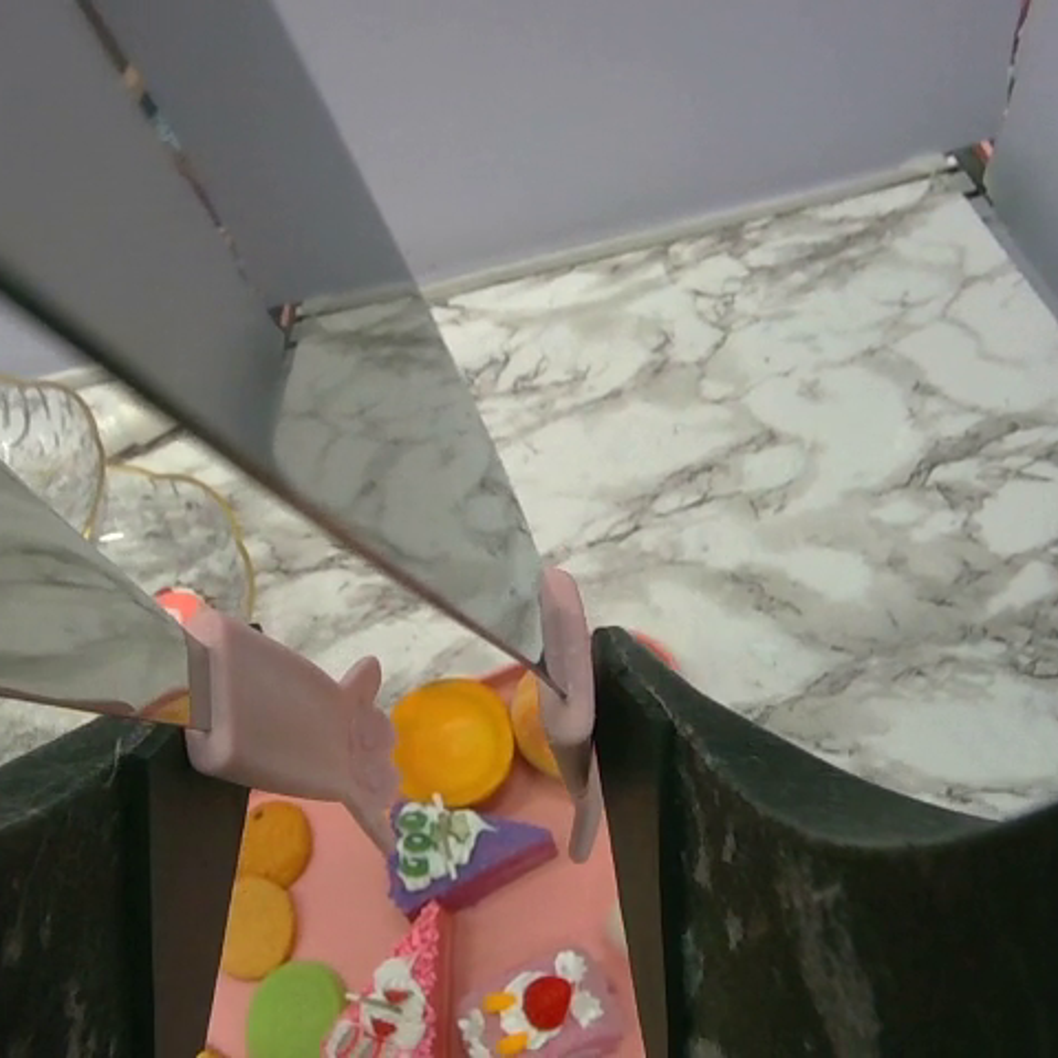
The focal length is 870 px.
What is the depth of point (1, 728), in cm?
49.5
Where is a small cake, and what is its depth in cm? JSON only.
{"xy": [452, 858], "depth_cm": 35.8}
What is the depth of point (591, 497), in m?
0.49
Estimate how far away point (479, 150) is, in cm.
57.0
